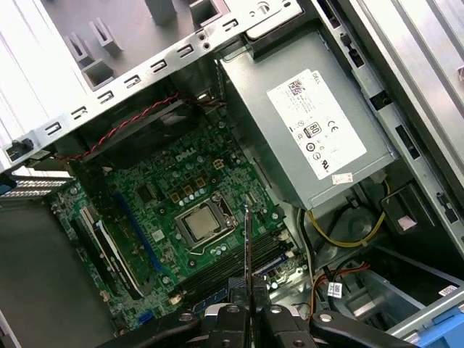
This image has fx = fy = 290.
breadth of the white tag at x=303, y=101 - 4cm
approx. length of the white tag at x=303, y=101 - 8cm
straight-line distance the green motherboard at x=170, y=210 to the white tag at x=303, y=101 - 22cm
more distant of the blue strip at x=118, y=196 / the white tag at x=303, y=101 - the blue strip
camera range to the green motherboard - 36cm
